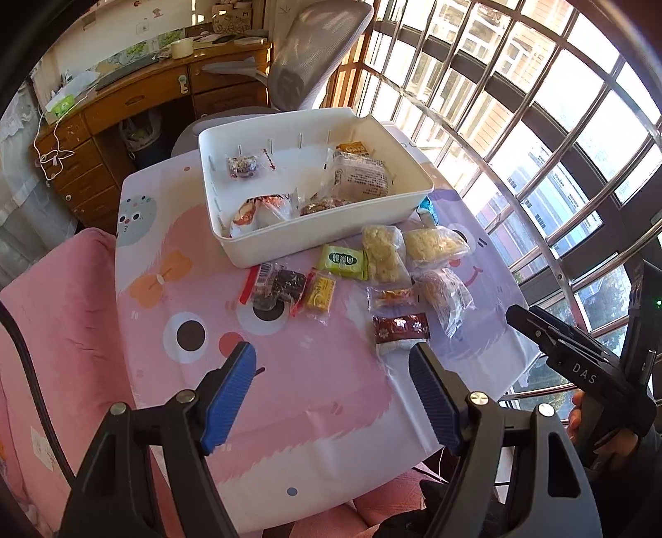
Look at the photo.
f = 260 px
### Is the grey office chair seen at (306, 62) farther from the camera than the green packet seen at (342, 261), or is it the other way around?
The grey office chair

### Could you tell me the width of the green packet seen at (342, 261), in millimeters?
42 millimeters

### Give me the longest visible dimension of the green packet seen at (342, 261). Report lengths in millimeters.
67 millimeters

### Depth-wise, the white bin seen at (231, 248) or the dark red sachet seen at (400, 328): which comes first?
The white bin

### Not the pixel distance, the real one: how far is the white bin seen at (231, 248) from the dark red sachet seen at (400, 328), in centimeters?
22.9 centimeters

